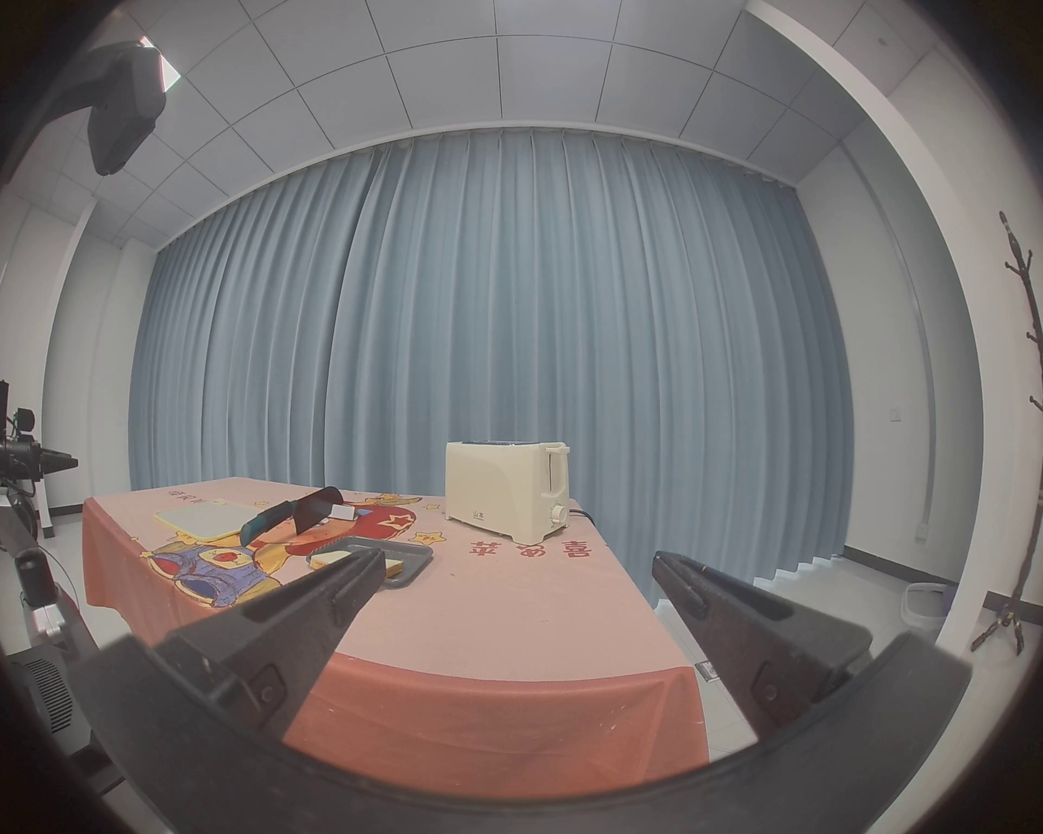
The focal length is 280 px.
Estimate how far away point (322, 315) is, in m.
1.258
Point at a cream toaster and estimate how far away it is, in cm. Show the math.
Pixel: (501, 487)
Edges: (506, 535), (507, 443)
Apparent size = √((507 - 506)² + (535 - 443)²) = 92 px
True size ≈ 15.5 cm
Distance from the camera = focal length · true size / apparent size = 280 · 15.5 / 92 = 47.2 cm
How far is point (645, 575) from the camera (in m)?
1.207
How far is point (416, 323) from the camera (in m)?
1.268
